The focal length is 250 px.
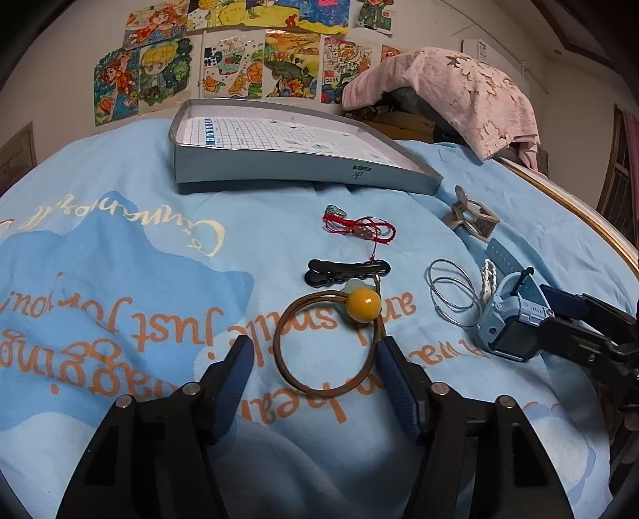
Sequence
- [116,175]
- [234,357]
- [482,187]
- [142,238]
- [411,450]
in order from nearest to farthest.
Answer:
[411,450] → [234,357] → [142,238] → [116,175] → [482,187]

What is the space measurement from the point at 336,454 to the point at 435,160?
19.10 inches

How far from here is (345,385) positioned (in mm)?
96

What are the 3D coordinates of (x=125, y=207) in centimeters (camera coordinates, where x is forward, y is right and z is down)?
(14.2, -14.7, -5.5)

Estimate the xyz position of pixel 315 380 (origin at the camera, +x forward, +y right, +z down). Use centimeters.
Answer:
(9.7, 0.0, 4.3)

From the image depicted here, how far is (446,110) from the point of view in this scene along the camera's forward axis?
1.517 feet

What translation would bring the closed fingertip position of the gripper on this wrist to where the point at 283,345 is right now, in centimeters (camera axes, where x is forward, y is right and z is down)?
(-2.3, -1.4, -0.5)

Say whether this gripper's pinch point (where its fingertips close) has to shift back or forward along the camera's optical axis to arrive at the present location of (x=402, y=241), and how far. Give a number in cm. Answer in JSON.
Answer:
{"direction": "forward", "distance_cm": 6.1}

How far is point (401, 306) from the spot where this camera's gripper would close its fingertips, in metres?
0.054

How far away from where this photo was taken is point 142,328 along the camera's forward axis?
0.091 metres

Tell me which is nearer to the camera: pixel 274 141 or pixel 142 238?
pixel 142 238

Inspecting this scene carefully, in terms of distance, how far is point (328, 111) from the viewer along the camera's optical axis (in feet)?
3.249

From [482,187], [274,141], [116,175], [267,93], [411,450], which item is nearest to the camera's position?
[411,450]

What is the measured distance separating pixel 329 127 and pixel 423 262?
1.191 ft

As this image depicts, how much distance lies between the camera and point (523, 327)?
0.101 m

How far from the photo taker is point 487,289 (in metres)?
0.152

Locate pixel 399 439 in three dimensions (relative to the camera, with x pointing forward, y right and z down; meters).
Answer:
(0.074, 0.031, 0.060)

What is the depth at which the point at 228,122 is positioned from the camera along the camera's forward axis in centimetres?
29.3

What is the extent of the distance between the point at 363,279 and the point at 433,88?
0.678 meters

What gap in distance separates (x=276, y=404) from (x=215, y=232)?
124 mm

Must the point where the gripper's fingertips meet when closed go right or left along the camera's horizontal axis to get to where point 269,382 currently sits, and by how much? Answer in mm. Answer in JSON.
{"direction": "left", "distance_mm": 19}

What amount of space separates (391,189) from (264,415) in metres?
0.272

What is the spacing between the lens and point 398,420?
0.079 meters

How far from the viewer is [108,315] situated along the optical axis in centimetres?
8.4

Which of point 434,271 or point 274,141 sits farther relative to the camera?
point 274,141

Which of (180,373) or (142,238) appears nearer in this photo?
(180,373)

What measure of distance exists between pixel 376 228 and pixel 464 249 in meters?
0.086
